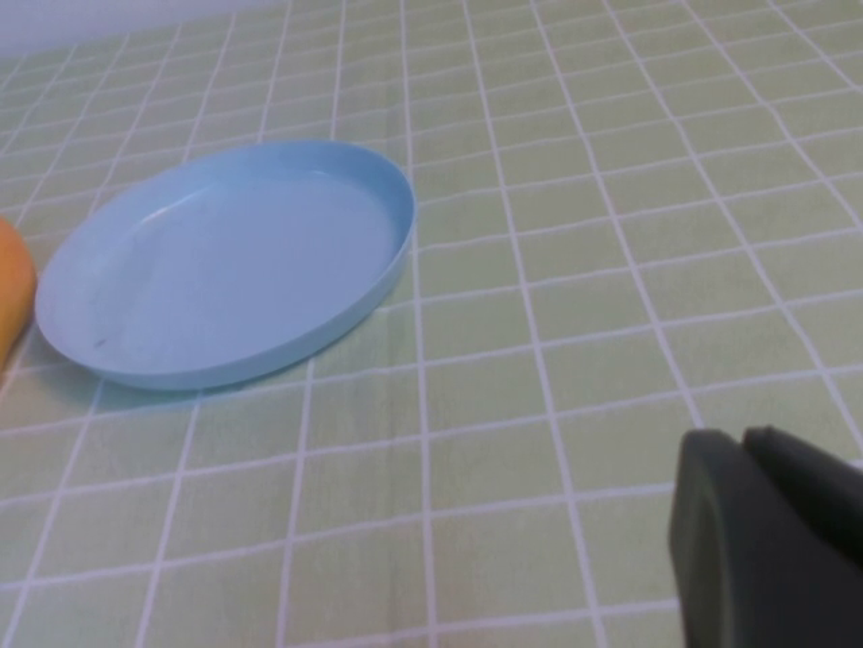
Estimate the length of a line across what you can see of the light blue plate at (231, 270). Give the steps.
Actual span ≈ 18.0 cm
Edge pixels: (39, 328), (415, 209)
Span in pixels = √((415 - 39)² + (328 - 209)²) = 394 px
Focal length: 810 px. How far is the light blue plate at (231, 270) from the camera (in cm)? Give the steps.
Depth = focal length · actual span / span in pixels = 810 · 18.0 / 394 = 37.0 cm
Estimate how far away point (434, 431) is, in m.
0.304
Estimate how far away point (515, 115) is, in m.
0.476
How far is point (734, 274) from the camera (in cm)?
34.8
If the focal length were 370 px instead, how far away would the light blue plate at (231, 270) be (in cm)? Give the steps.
Depth = focal length · actual span / span in pixels = 370 · 18.0 / 394 = 16.9 cm
